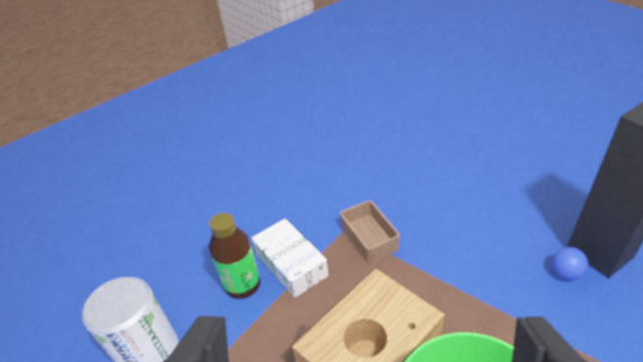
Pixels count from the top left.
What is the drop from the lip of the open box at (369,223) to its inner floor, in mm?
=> 27
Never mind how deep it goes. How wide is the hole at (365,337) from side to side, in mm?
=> 47
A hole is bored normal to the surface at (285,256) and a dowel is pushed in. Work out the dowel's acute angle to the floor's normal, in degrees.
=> 0
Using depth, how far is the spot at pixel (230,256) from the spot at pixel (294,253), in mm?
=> 94
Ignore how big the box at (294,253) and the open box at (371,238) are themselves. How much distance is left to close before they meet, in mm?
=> 58
